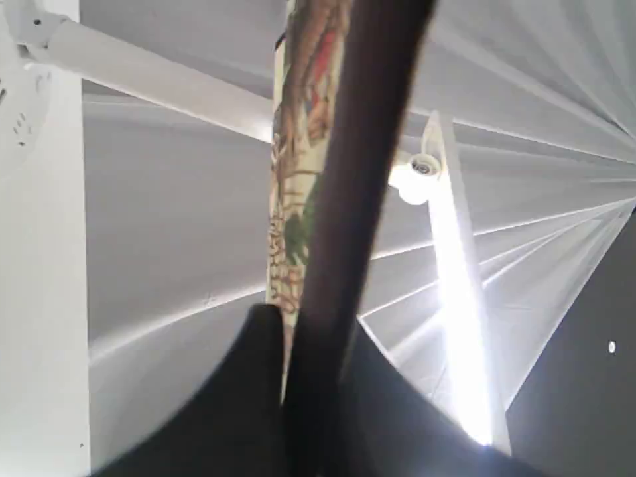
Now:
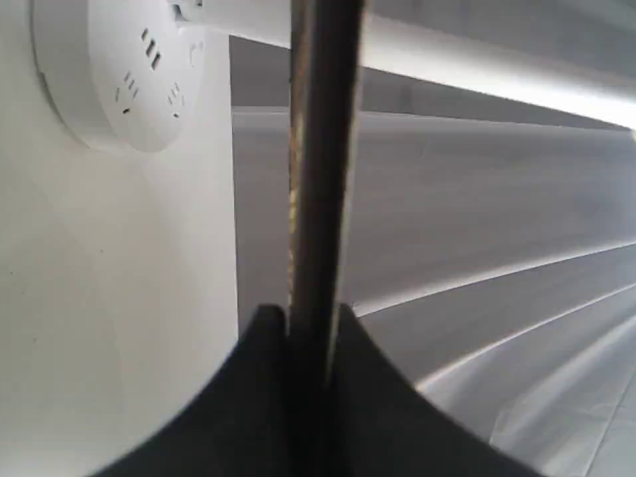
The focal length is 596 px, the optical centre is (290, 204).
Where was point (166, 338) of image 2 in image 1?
[9, 345]
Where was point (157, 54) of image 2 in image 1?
[2, 90]
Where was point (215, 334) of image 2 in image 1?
[62, 335]
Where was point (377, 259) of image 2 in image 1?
[233, 248]
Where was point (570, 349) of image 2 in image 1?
[399, 329]
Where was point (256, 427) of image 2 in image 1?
on the gripper
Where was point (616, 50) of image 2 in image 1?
[445, 70]
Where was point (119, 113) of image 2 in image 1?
out of view
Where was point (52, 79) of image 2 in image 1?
out of view
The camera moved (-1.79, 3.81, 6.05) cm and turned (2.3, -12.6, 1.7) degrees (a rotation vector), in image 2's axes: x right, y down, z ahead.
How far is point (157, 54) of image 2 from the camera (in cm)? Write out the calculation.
In image 1: (2, 90)
Lens distortion: small
With the camera's turn undone = (2, 90) rotated by (-2.3, 12.6, -1.7) degrees = (149, 128)
Parallax in y = 128 - 54 = 74 px
Pixels from centre = 128 - 204 = -76 px
Depth = (focal length × move down - pixels from centre × move ahead) / parallax = (596 × 3.81 - (-76) × 6.05) / 74 = (2270.76 - (-459.8)) / 74 = 2730.56 / 74 = 36.9 cm
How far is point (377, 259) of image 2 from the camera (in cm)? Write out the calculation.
In image 1: (233, 248)
Lens distortion: small
With the camera's turn undone = (233, 248) rotated by (-2.3, 12.6, -1.7) degrees = (366, 272)
Parallax in y = 272 - 259 = 13 px
Pixels from centre = 272 - 204 = 68 px
Depth = (focal length × move down - pixels from centre × move ahead) / parallax = (596 × 3.81 - 68 × 6.05) / 13 = (2270.76 - 411.4) / 13 = 1859.36 / 13 = 143.0 cm
